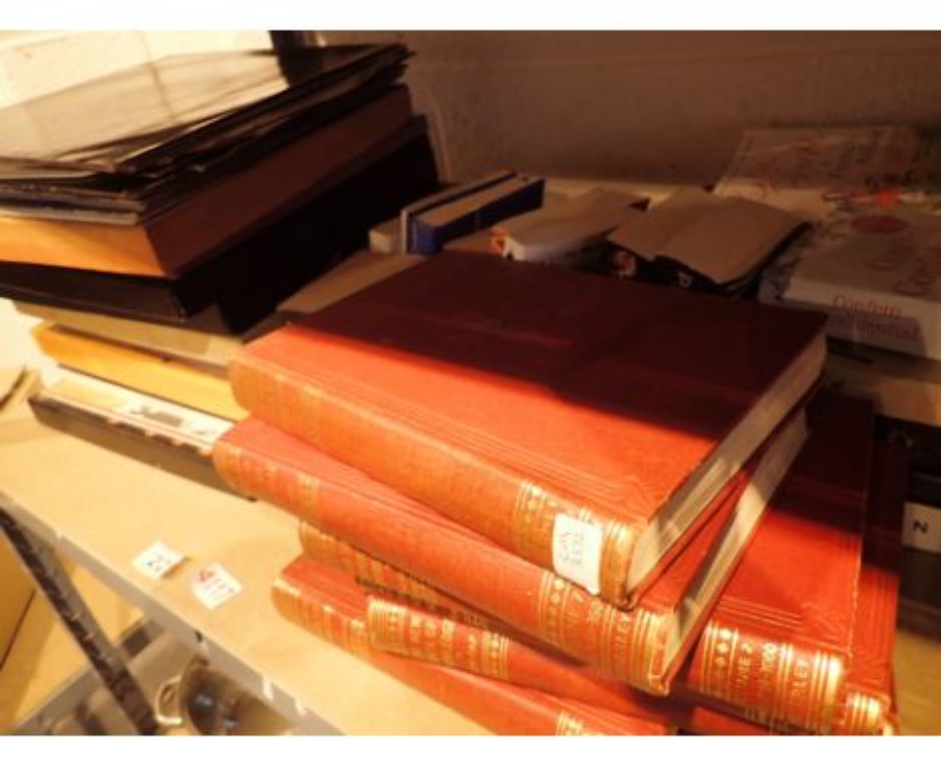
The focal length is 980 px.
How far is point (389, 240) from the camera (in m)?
0.659
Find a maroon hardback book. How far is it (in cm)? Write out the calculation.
Pixel: (539, 403)
Opposite edges: (230, 374), (777, 423)
Size in the image = √((777 − 230)² + (423 − 374)²) = 549 px
Actual size ≈ 25.6 cm
Depth = focal length × actual size ÷ size in the image = 980 × 25.6 ÷ 549 = 45.7 cm
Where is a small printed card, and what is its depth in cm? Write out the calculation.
Pixel: (578, 551)
Opposite edges: (566, 515), (592, 594)
Size in the image = √((592 − 566)² + (594 − 515)²) = 83 px
Actual size ≈ 3.3 cm
Depth = focal length × actual size ÷ size in the image = 980 × 3.3 ÷ 83 = 39.0 cm
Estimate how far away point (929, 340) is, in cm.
47.5
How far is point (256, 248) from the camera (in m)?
0.601
